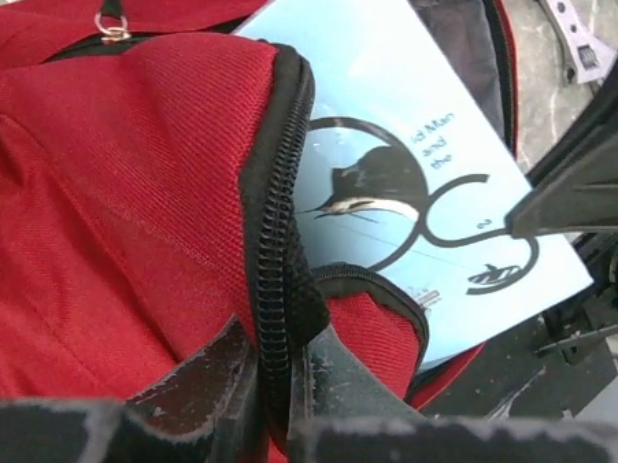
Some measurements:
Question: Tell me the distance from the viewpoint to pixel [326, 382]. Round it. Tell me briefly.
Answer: Along the camera's viewing axis, pixel [326, 382] is 0.09 m out.

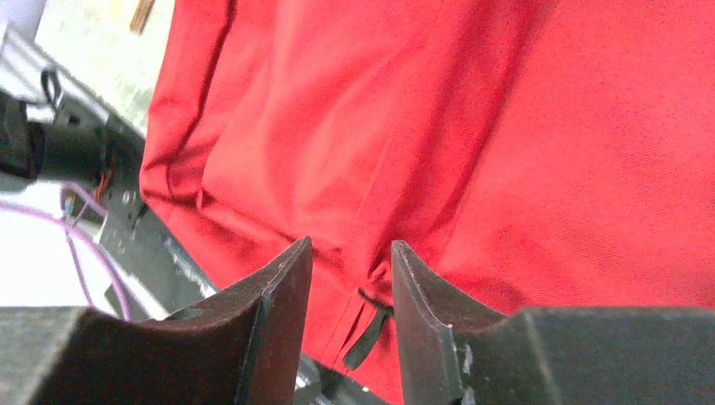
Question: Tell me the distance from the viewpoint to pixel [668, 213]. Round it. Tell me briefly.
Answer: Along the camera's viewing axis, pixel [668, 213] is 0.17 m out.

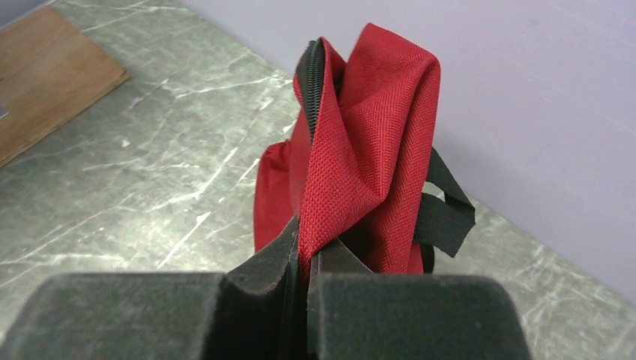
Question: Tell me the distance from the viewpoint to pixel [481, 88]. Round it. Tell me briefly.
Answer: Along the camera's viewing axis, pixel [481, 88] is 0.38 m out.

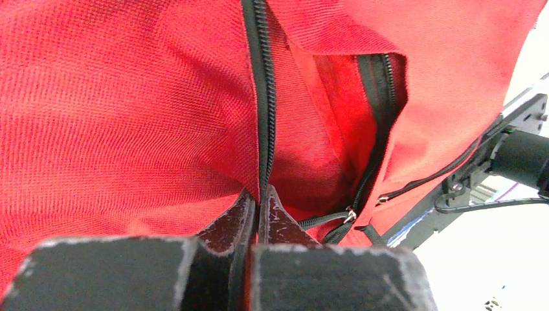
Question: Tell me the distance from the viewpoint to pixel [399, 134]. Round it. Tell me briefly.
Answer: Along the camera's viewing axis, pixel [399, 134] is 0.19 m out.

